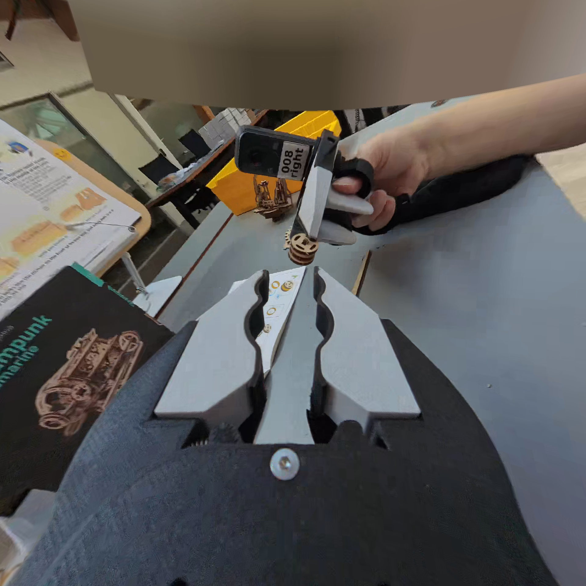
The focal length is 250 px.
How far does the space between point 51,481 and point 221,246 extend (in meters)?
0.448

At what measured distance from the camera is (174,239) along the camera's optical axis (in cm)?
435.8

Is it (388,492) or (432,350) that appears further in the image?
(432,350)

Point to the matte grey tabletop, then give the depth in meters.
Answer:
(475, 317), 0.191 meters

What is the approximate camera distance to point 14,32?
10.644ft

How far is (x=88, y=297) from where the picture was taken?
29.0 centimetres

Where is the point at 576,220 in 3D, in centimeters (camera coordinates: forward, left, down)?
(20.0, -23.1, -5.9)

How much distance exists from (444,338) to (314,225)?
134mm

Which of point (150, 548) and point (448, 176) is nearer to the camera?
point (150, 548)

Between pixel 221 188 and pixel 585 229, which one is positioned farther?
pixel 221 188

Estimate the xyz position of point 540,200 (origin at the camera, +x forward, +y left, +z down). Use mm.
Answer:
(229, -230, -86)

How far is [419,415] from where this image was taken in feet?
0.206

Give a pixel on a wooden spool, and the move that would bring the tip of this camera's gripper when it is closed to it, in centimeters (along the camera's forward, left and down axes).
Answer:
(302,249), offset (1.1, -0.7, -1.5)

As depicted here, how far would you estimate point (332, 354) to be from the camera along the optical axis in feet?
0.262

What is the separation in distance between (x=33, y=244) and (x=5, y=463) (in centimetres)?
31.1

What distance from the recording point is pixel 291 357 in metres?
0.253

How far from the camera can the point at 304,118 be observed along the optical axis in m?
0.616

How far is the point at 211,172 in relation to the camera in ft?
8.122

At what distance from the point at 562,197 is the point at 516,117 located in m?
0.089
